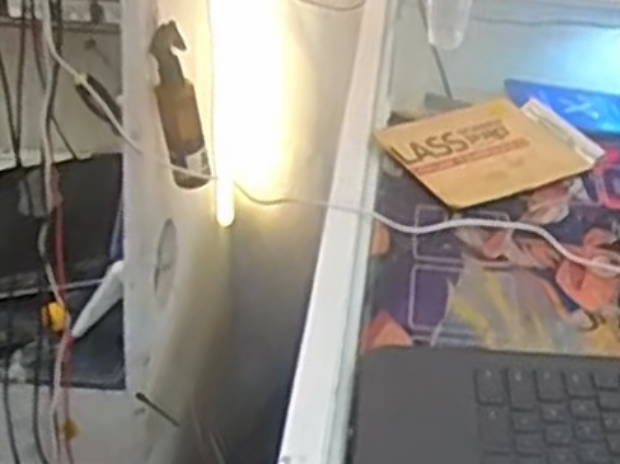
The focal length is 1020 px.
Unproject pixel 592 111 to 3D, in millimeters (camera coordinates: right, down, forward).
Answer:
(357, -153, 1268)

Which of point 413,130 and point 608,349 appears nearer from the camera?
point 608,349

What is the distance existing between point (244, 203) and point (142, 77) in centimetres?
54.5

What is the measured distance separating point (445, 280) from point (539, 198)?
14.4 centimetres

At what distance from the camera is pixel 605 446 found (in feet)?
1.978

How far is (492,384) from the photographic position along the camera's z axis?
0.644m

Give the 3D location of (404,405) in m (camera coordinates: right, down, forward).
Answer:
(0.059, 0.108, 0.634)

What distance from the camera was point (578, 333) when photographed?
711 mm

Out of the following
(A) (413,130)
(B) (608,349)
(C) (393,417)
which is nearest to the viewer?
(C) (393,417)

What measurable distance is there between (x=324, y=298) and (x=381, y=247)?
7.7 cm

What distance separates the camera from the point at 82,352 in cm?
110.0

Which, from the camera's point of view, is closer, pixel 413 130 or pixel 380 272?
pixel 380 272

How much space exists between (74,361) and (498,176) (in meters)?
0.495

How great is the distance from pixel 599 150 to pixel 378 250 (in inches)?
10.22

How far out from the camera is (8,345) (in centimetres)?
111.1

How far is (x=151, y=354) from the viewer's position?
1.089 meters

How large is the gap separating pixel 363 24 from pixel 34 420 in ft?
1.948

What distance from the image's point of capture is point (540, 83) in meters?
1.297

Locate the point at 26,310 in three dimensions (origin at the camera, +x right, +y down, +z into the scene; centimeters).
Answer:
(-30.3, 8.4, 114.2)

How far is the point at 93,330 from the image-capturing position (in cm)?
110.9

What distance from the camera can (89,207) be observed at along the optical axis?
4.561ft

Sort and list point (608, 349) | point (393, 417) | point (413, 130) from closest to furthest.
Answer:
point (393, 417) < point (608, 349) < point (413, 130)
